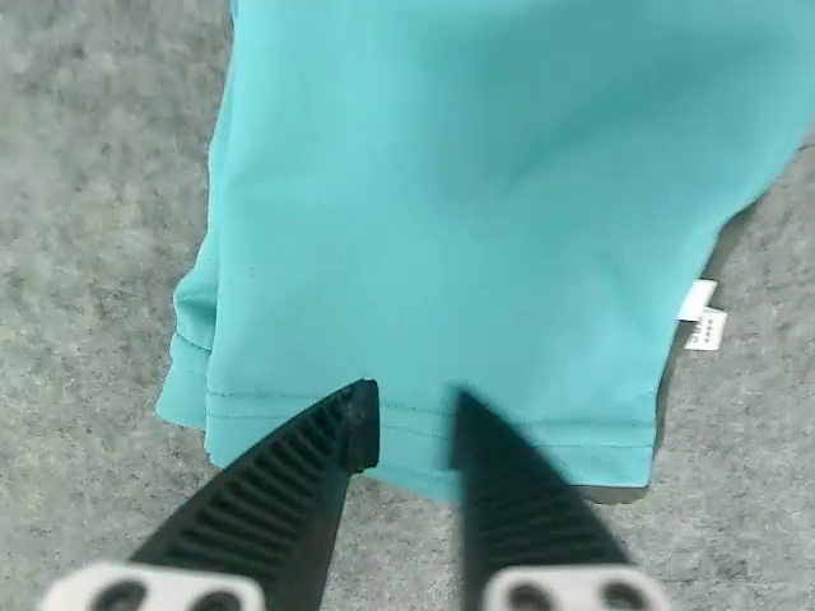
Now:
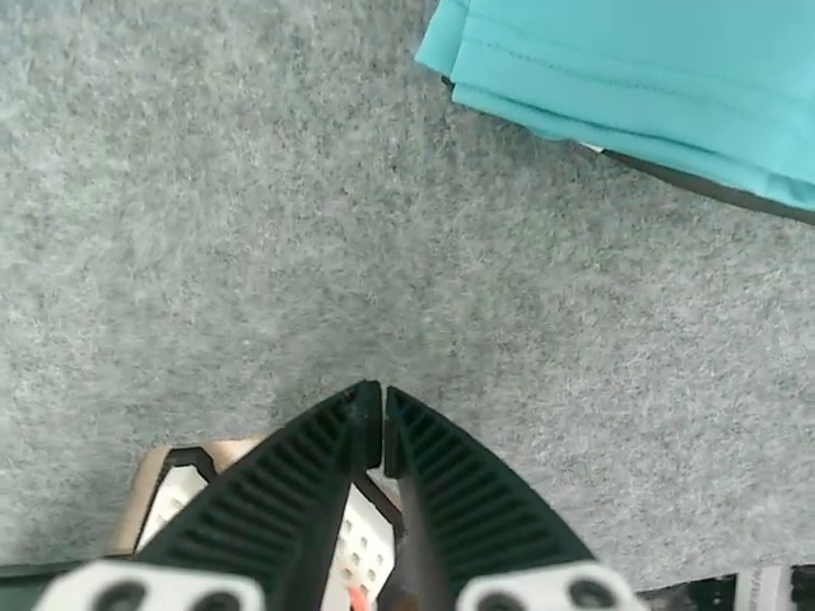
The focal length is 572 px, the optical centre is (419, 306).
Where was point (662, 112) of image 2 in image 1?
hidden
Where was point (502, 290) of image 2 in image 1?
hidden
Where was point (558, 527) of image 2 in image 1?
on the gripper
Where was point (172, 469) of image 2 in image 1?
out of view
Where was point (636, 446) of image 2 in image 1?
out of view
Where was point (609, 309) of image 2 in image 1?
[401, 550]
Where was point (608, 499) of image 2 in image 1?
out of view
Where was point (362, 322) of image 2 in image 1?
hidden
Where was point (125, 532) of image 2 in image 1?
out of view
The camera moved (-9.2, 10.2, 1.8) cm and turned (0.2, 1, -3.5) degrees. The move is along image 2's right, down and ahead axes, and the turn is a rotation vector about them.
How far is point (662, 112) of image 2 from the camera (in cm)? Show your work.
In image 1: hidden, so can't triangulate
Depth by eye ≈ 16.2 cm
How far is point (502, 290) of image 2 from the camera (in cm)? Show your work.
In image 1: hidden, so can't triangulate
Depth by eye ≈ 22.0 cm
